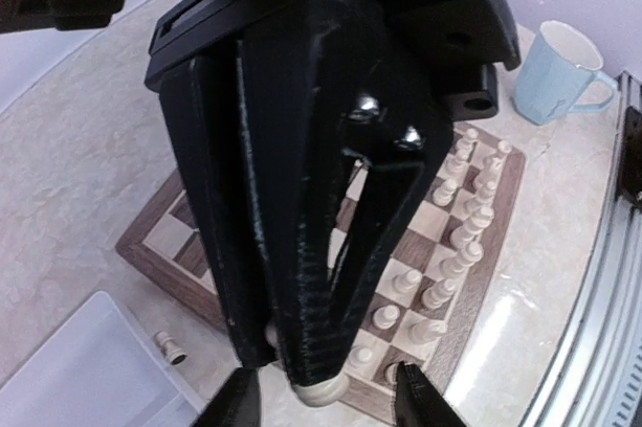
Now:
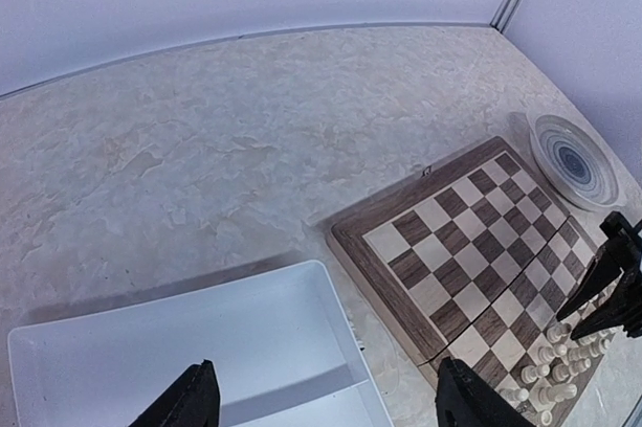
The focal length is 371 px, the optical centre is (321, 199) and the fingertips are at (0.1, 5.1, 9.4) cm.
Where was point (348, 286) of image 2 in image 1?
[156, 294]
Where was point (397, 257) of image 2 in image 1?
[182, 249]
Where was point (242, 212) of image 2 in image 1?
[55, 266]
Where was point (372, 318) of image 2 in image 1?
[188, 318]
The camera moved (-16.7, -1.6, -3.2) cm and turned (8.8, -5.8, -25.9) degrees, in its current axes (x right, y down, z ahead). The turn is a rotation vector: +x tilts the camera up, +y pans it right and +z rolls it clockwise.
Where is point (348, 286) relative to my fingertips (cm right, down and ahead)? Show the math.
Match in image 1: (156, 294)
Lens distortion: too large to triangulate
Depth by eye ≈ 32.4 cm
Right of the camera ≈ 2.4 cm
Down from the camera ≈ 7.8 cm
Offset = (right, down, depth) - fingertips = (2.4, 7.8, 32.4) - (0.1, 5.1, 9.4) = (2.3, 2.7, 23.0) cm
If I closed now, would that point be between the fingertips? no
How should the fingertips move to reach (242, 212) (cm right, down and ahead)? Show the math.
Match in image 1: (55, 266)
Lens distortion: too large to triangulate
Depth by eye ≈ 34.4 cm
Right of the camera ≈ -7.5 cm
Down from the camera ≈ 1.3 cm
Offset = (right, down, depth) - fingertips = (-7.5, 1.3, 34.4) - (0.1, 5.1, 9.4) = (-7.6, -3.8, 25.0) cm
If I closed now, would that point be between the fingertips? no
